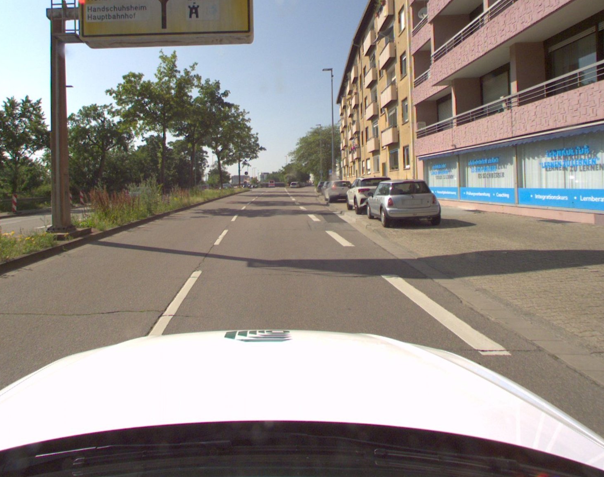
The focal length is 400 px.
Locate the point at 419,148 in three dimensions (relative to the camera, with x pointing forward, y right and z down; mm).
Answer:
(22013, 6210, -4867)

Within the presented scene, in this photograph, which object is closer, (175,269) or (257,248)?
(175,269)

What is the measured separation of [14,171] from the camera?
88.6 feet

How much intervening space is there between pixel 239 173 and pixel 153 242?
174ft

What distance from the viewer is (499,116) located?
14380 millimetres

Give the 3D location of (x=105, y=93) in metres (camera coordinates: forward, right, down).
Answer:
(19.73, -10.76, -7.75)

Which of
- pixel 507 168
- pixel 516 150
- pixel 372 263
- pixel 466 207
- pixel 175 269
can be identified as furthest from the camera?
pixel 466 207

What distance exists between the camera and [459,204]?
18.4 m

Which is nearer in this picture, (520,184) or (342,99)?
(520,184)

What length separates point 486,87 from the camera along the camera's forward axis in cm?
1728

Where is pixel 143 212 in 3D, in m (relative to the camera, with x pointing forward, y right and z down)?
(15.28, -6.41, -1.02)

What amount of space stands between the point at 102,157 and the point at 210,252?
130 feet

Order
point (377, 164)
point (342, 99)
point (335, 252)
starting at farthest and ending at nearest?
point (342, 99) → point (377, 164) → point (335, 252)

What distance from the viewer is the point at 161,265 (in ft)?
23.9

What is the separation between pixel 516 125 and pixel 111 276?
13010 millimetres

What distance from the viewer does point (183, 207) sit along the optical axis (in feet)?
71.3

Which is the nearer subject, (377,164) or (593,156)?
(593,156)

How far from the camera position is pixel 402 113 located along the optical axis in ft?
82.2

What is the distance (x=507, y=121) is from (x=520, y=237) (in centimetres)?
601

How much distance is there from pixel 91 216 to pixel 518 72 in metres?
15.1

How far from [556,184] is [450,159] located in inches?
282

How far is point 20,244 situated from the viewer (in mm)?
7816

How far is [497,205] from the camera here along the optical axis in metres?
15.4
